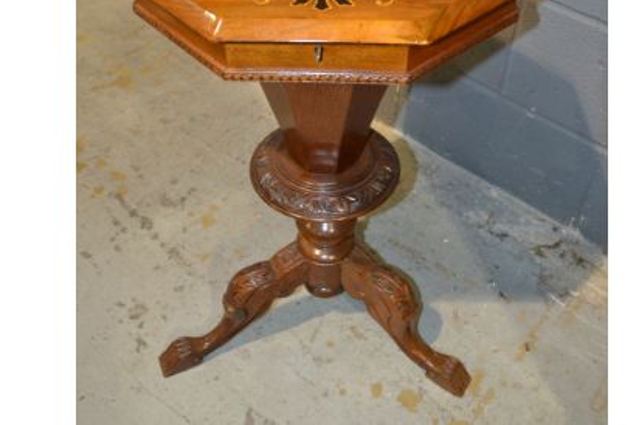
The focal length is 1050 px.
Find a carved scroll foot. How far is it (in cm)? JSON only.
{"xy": [399, 315], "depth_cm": 144.8}
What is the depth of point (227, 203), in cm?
173.4
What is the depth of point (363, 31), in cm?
105.5
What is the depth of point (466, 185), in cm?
180.3
